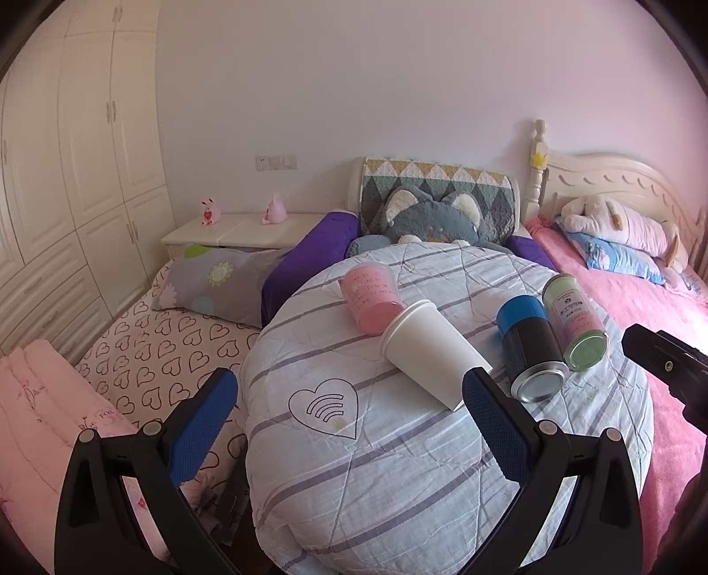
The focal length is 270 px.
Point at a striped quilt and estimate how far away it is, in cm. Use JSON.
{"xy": [367, 478], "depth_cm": 17.6}
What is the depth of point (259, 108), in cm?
116.6
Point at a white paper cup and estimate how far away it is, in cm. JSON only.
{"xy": [419, 342], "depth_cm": 23.1}
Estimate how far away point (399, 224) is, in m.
0.994
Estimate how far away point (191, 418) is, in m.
0.070
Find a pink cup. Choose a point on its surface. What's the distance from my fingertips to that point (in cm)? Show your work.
Where the fingertips would meet: at (347, 362), depth ~ 13.1 cm
Pink cup: at (370, 290), depth ~ 30.4 cm
Forward = object depth - fingertip depth = 30.4 - 13.1 = 17.3 cm
Right of the fingertips ~ 2.5 cm
Down from the fingertips ~ -3.5 cm
Straight-line distance = sqrt(forward**2 + right**2 + down**2) = sqrt(17.3**2 + 2.5**2 + (-3.5)**2) = 17.8 cm
